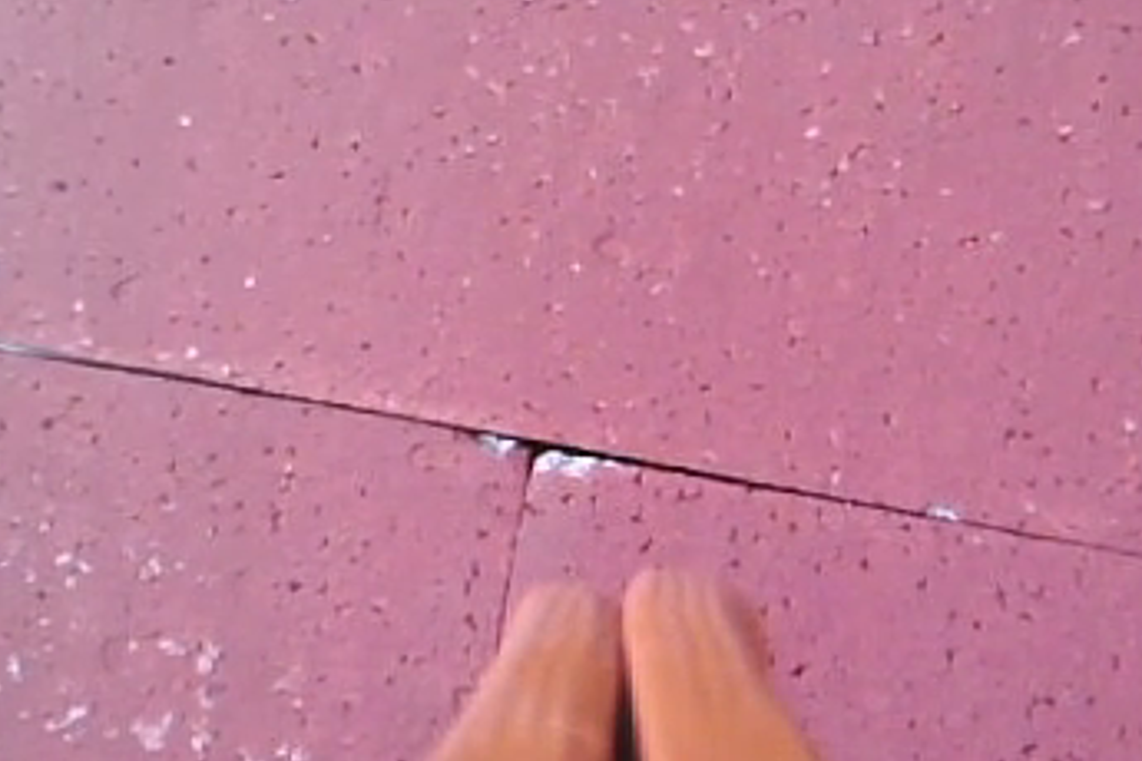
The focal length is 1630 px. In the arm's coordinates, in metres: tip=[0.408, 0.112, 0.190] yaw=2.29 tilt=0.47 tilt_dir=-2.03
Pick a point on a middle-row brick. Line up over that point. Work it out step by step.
Middle-row brick: at (614, 140)
Going straight down, the gripper lands at: (793, 529)
Error right in the image ≈ -0.034 m
Error up in the image ≈ 0.068 m
Image right, in the arm's axes = (cos(yaw), sin(yaw)) = (cos(2.29), sin(2.29)) = (-0.659, 0.752)
Image up, in the arm's axes = (-sin(yaw), cos(yaw)) = (-0.752, -0.659)
Move = error right * image right + error up * image up = -0.034 * (-0.659, 0.752) + 0.068 * (-0.752, -0.659) = (-0.029, -0.070) m
Target = tip + move = (0.408, 0.112) + (-0.029, -0.070) = (0.379, 0.042) m
Distance to move = sqrt((-0.029)^2 + (-0.070)^2) = 0.076 m
Lined up before moving (within 0.02 m)? 0.076 >= 0.02, so no
